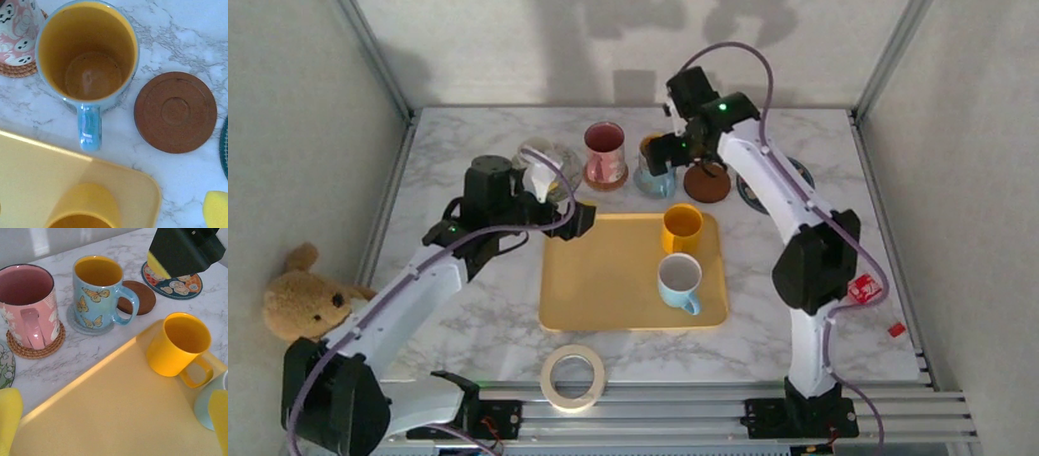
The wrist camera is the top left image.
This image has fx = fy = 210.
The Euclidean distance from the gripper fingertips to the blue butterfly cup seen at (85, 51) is 8.3 in.
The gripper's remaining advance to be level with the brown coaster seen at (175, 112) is 7.4 in.
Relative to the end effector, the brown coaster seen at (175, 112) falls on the right.
